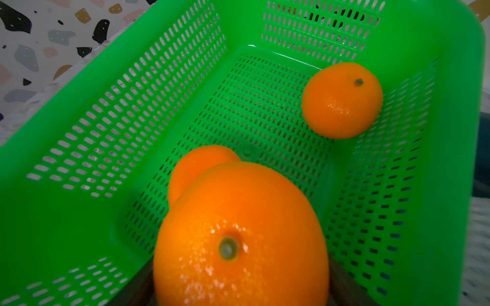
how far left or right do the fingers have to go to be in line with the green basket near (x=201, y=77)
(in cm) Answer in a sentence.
That's 5.6 centimetres left.
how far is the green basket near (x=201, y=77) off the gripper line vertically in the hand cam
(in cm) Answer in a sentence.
Move 6.9 centimetres up.
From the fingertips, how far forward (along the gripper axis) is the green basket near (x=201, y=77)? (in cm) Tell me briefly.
Around 18.9 centimetres forward.
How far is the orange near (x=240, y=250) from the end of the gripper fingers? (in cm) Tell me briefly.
4.3 centimetres away.
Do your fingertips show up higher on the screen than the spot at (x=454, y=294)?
Yes.
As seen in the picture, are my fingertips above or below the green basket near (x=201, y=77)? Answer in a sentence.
The fingertips appear below the green basket near (x=201, y=77) in the picture.
